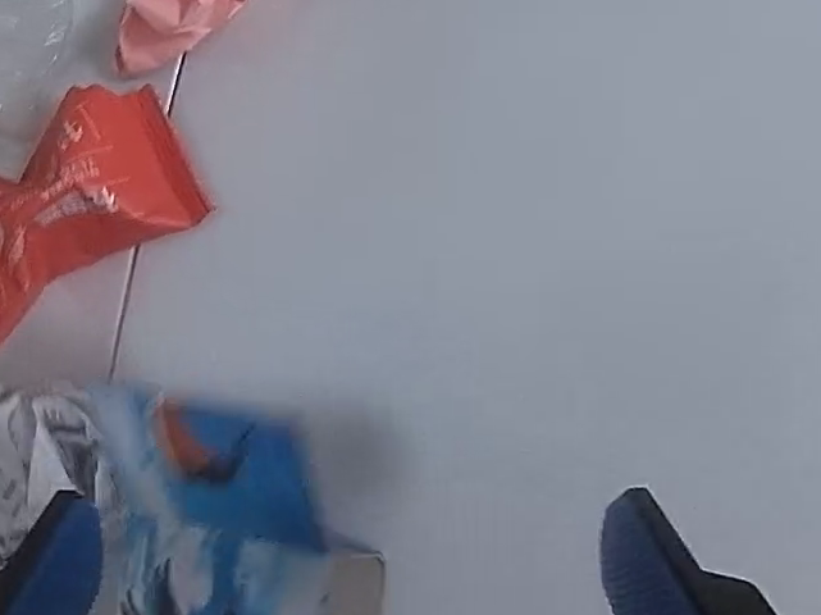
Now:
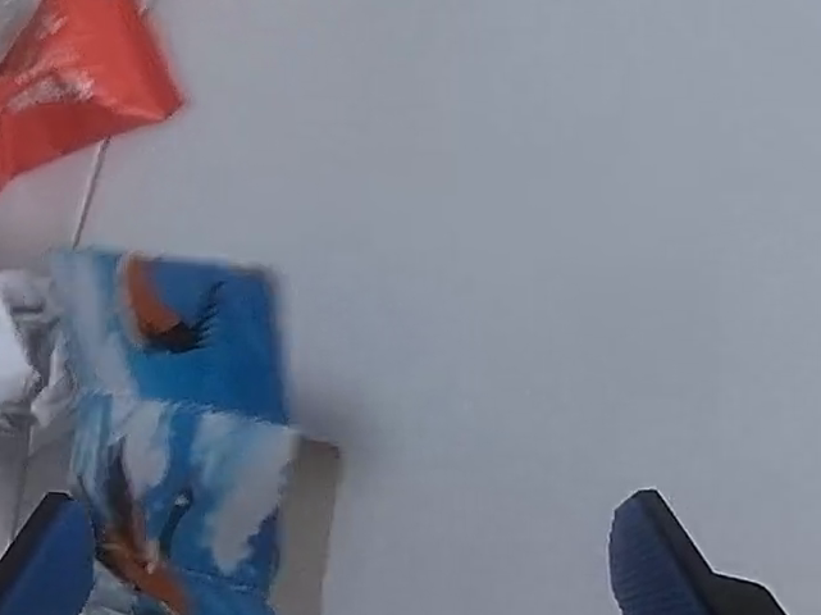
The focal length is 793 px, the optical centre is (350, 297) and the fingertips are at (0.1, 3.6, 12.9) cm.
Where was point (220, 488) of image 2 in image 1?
[263, 613]
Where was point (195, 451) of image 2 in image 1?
[237, 576]
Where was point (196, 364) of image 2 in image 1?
[233, 496]
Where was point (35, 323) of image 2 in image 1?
[76, 444]
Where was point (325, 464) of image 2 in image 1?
[368, 575]
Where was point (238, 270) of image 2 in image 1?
[267, 418]
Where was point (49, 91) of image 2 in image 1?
[74, 205]
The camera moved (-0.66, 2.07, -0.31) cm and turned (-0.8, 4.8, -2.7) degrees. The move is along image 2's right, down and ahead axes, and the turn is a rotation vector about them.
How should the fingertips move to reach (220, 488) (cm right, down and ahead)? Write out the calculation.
In image 1: (263, 613)
Lens distortion: too large to triangulate
Depth by eye ≈ 13.6 cm
Right of the camera = (x − centre x) × depth ÷ focal length = (220 − 350) × 13.6 ÷ 793 = -2.2 cm
Down from the camera = (y − centre y) × depth ÷ focal length = (488 − 297) × 13.6 ÷ 793 = 3.3 cm
Offset = (right, down, depth) − fingertips = (-2.2, 3.3, 13.6) − (0.1, 3.6, 12.9) = (-2.3, -0.3, 0.7) cm
If I closed now, would that point be between the fingertips? maybe
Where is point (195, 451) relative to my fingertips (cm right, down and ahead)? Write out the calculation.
In image 1: (237, 576)
Lens distortion: too large to triangulate
Depth by eye ≈ 13.8 cm
Right of the camera ≈ -2.8 cm
Down from the camera ≈ 2.8 cm
Offset = (right, down, depth) − fingertips = (-2.8, 2.8, 13.8) − (0.1, 3.6, 12.9) = (-2.9, -0.8, 0.9) cm
If I closed now, would that point be between the fingertips? maybe
